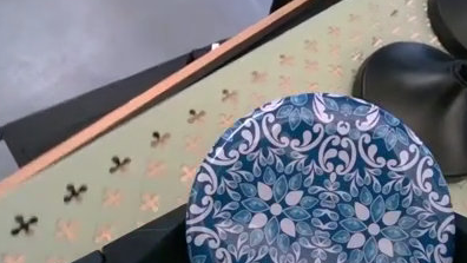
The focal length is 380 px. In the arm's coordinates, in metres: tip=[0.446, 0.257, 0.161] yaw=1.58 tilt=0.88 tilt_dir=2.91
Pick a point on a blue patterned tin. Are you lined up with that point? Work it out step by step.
Blue patterned tin: at (321, 225)
Spot straight below the gripper: (310, 221)
Offset right in the image ≈ -0.006 m, after correcting for the viewing angle (in raw pixels, the point is right of the landing spot)
Offset up in the image ≈ -0.008 m
Image right, in the arm's axes = (cos(yaw), sin(yaw)) = (cos(1.58), sin(1.58)) = (-0.009, 1.000)
Image up, in the arm's axes = (-sin(yaw), cos(yaw)) = (-1.000, -0.009)
Move = offset right · image right + offset up · image up = -0.006 · (-0.009, 1.000) + (-0.008) · (-1.000, -0.009) = (0.008, -0.006) m
Target = tip + move = (0.446, 0.257) + (0.008, -0.006) = (0.454, 0.251) m
Length of the move = √(0.008² + (-0.006)²) = 0.010 m
Lined up (within 0.02 m)? 0.010 < 0.02, so yes
